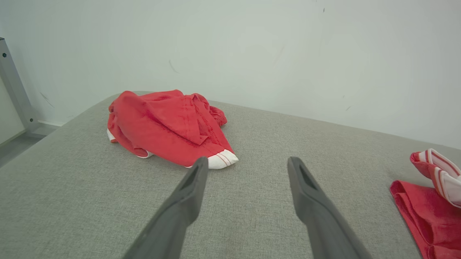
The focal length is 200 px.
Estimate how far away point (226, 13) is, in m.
0.512
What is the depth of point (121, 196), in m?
0.217
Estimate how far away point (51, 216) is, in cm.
18.9
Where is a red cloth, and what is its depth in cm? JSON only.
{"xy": [166, 122], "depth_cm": 25.4}
